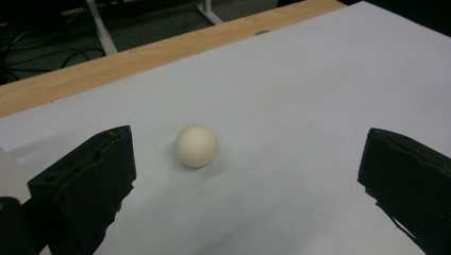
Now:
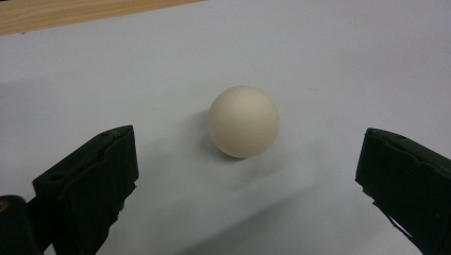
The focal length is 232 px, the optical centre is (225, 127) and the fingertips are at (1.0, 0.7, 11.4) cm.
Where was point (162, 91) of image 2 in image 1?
[145, 132]
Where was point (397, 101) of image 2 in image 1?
[305, 119]
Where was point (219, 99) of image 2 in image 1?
[180, 134]
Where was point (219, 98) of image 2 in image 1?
[180, 133]
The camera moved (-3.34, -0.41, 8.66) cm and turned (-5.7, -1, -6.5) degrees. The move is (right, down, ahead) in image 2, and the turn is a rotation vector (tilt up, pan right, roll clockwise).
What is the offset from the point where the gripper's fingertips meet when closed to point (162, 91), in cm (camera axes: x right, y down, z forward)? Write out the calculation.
In image 1: (145, 132)
Lens distortion: small, but the parallax is too slight for a reliable depth
Depth by eye ~ 16.3 cm
Right of the camera = (x - centre x) * depth / focal length = (162 - 225) * 16.3 / 232 = -4.4 cm
Down from the camera = (y - centre y) * depth / focal length = (91 - 127) * 16.3 / 232 = -2.5 cm
From the fingertips = (right, down, depth) - fingertips = (-4.4, -2.5, 16.3) - (1.0, 0.7, 11.4) = (-5.4, -3.2, 4.9) cm
Would closing now pinch that exact spot? no
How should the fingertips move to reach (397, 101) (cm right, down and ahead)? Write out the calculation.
In image 1: (305, 119)
Lens distortion: small
Corrected for the turn = (305, 119) rotated by (5.7, 1, 6.5) degrees = (312, 105)
Disparity in x = 312 - 397 = -85 px
Pixels from centre = 312 - 225 = 87 px
Depth = (focal length * move right - pixels from centre * move ahead) / disparity = (232 * (-3.34) - 87 * 8.66) / (-85) = (-774.88 - 753.42) / (-85) = -1528.3 / (-85) = 18.0 cm
Right of the camera ~ 13.5 cm
Down from the camera ~ -2.1 cm
From the fingertips = (right, down, depth) - fingertips = (13.5, -2.1, 18.0) - (1.0, 0.7, 11.4) = (12.5, -2.8, 6.6) cm
Would closing now pinch that exact spot? no
